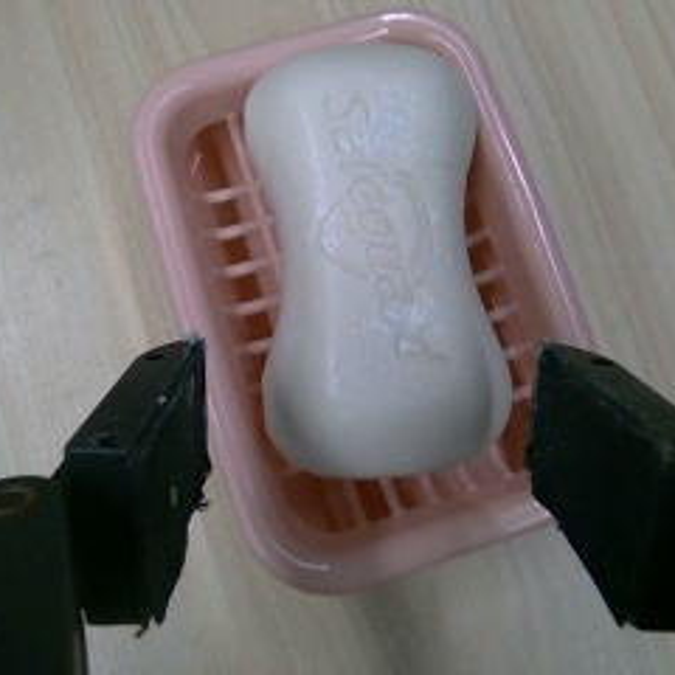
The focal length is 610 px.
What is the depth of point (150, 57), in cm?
17.5
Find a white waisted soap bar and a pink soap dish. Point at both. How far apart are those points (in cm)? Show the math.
White waisted soap bar: pixel (386, 372), depth: about 11.7 cm
Pink soap dish: pixel (341, 532), depth: about 13.2 cm
Difference across the image: about 3.6 cm
Depth difference = 13.2 - 11.7 = 1.5 cm
Straight-line distance = sqrt(difference across the image^2 + depth difference^2) = sqrt(3.6^2 + 1.5^2) = 3.9 cm
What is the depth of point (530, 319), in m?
0.143
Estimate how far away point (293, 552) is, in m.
0.126
